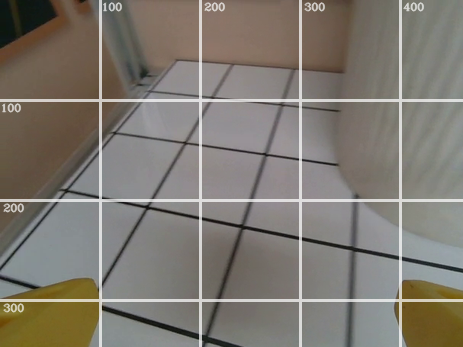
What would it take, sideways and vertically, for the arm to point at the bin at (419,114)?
4.5in to the right and 1.0in up.

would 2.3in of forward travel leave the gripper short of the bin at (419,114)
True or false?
True.

